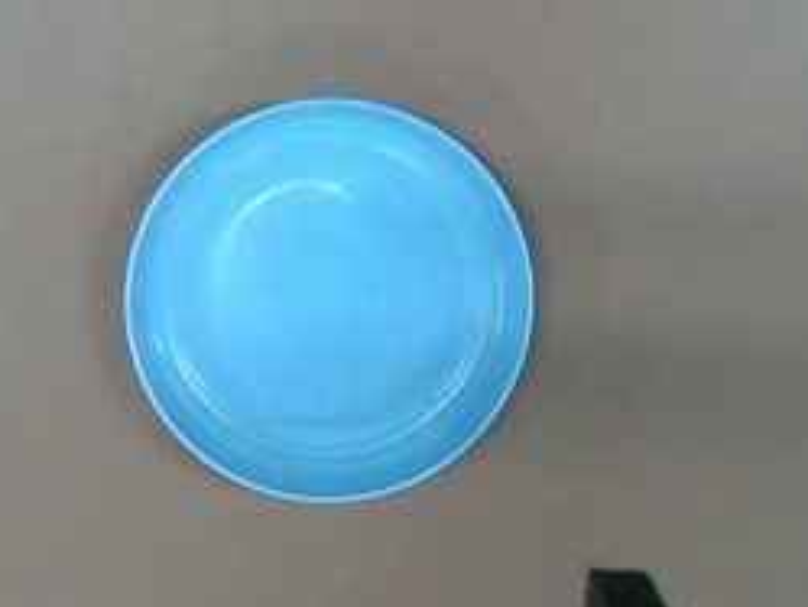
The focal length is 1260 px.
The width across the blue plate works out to 199 mm.
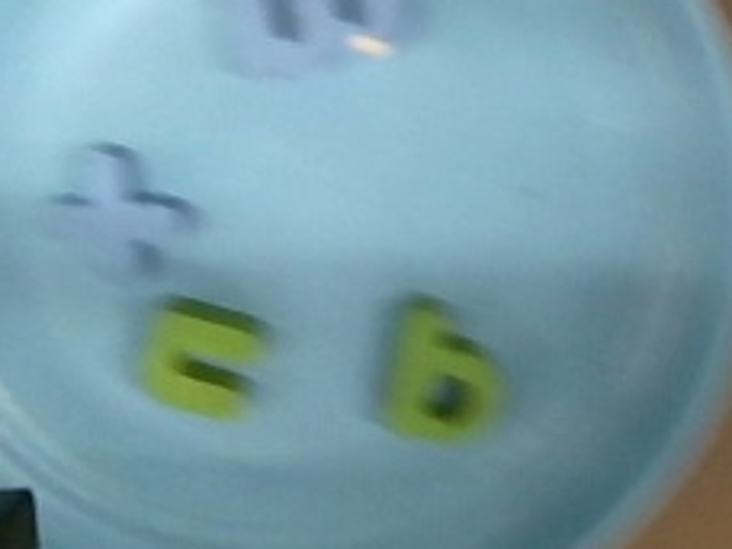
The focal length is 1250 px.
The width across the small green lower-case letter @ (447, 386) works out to 25 mm.
